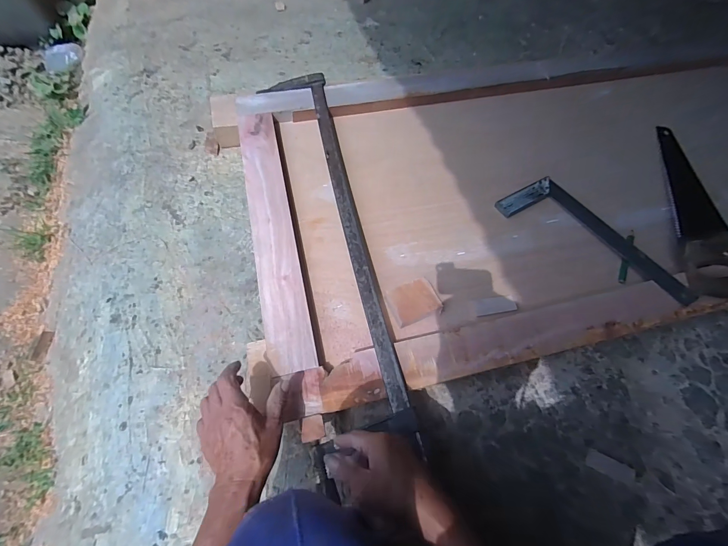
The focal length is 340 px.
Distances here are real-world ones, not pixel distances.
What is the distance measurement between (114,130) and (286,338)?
770 mm

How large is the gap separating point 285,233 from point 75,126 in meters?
0.78

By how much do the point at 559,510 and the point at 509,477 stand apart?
8.4cm

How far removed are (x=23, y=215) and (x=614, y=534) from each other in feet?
4.61

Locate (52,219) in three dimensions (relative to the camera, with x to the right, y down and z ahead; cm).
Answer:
(-77.5, -13.3, 83.7)

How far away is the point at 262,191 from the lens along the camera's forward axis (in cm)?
67.2

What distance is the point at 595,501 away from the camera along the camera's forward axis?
1.776 feet

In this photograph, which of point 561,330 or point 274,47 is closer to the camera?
point 561,330

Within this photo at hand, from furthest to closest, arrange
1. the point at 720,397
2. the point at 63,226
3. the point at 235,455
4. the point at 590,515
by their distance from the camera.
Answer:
the point at 63,226, the point at 720,397, the point at 590,515, the point at 235,455

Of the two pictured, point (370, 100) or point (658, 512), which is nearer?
point (658, 512)

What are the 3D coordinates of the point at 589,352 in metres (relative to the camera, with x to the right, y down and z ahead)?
(0.438, 0.155, 0.654)

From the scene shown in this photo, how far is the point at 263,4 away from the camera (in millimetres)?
1157

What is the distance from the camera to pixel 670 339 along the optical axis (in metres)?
0.67

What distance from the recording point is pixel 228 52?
1.02m

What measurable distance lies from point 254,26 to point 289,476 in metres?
1.28

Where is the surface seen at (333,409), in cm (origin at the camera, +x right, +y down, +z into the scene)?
(-4.5, 20.3, 50.0)

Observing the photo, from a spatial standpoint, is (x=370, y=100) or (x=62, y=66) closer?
(x=370, y=100)

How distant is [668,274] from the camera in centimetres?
61.4

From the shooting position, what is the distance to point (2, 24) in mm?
1132

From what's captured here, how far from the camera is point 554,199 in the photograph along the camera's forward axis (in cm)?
71.8

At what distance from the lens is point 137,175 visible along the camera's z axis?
80.4cm

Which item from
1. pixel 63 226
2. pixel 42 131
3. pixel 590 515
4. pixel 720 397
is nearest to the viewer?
pixel 590 515

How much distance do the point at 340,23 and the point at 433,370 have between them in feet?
3.87
